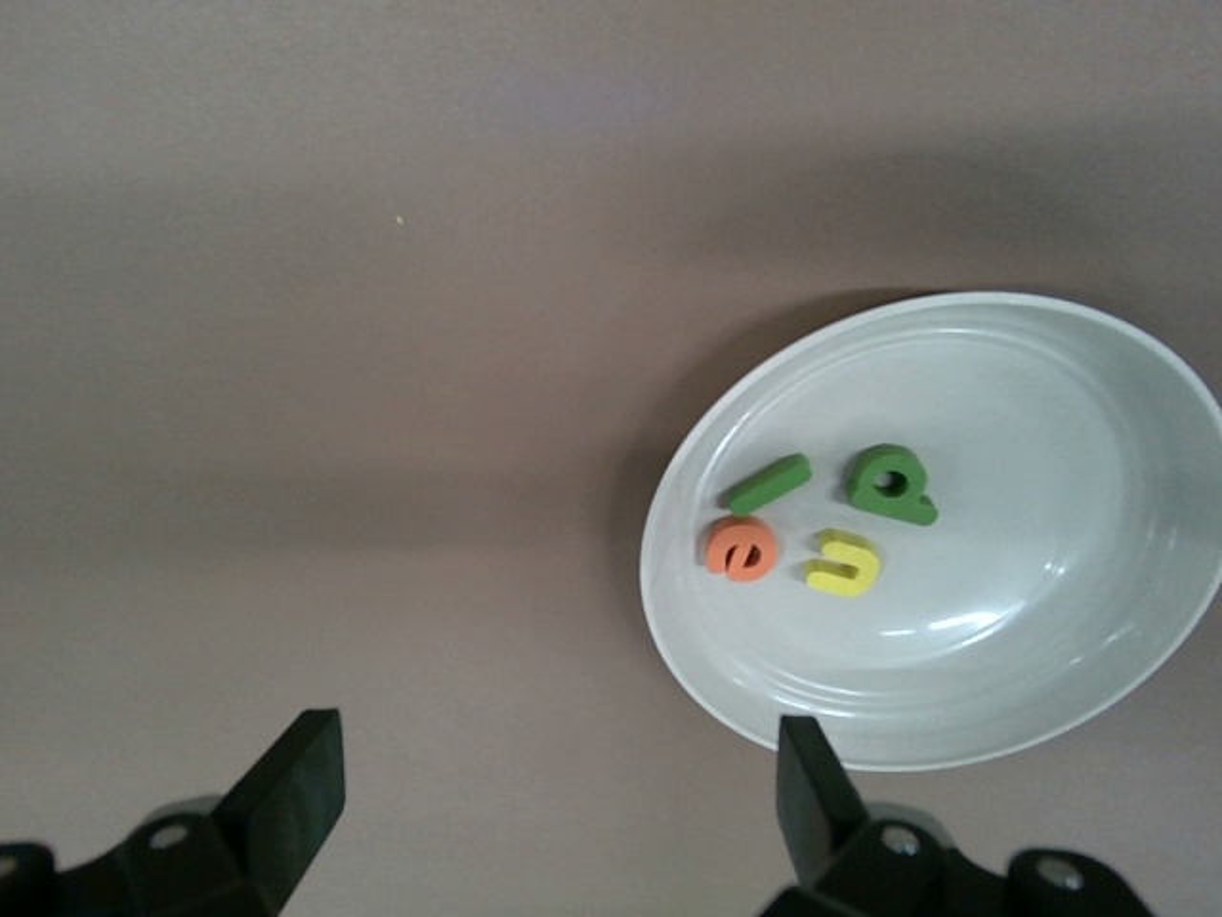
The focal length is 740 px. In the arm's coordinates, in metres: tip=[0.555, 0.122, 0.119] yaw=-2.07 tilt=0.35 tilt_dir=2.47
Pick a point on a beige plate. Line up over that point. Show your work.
Beige plate: pixel (1072, 438)
Spot straight below the gripper: (602, 479)
Offset right in the picture ≈ 0.161 m
Offset up in the picture ≈ 0.022 m
Picture right, in the arm's axes = (cos(yaw), sin(yaw)) = (cos(-2.07), sin(-2.07)) = (-0.479, -0.878)
Picture up, in the arm's axes = (-sin(yaw), cos(yaw)) = (0.878, -0.479)
Move = offset right × picture right + offset up × picture up = 0.161 × (-0.479, -0.878) + 0.022 × (0.878, -0.479) = (-0.058, -0.152) m
Target = tip + move = (0.555, 0.122) + (-0.058, -0.152) = (0.497, -0.030) m
Distance to move = √((-0.058)² + (-0.152)²) = 0.163 m
Lined up already (within 0.02 m)? 0.163 ≥ 0.02, so no
